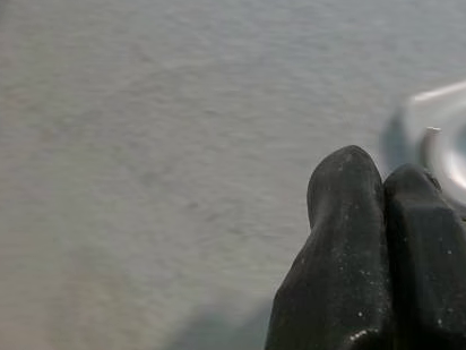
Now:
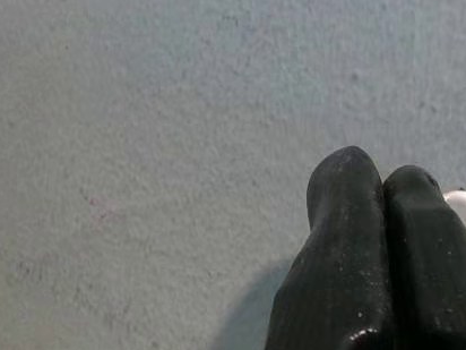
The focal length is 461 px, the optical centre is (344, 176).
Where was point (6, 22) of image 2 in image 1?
out of view
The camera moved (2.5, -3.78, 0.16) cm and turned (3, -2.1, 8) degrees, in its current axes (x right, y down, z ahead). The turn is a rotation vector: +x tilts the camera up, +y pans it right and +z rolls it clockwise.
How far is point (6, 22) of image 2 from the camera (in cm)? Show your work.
In image 1: out of view, so can't triangulate
Depth: about 17.6 cm
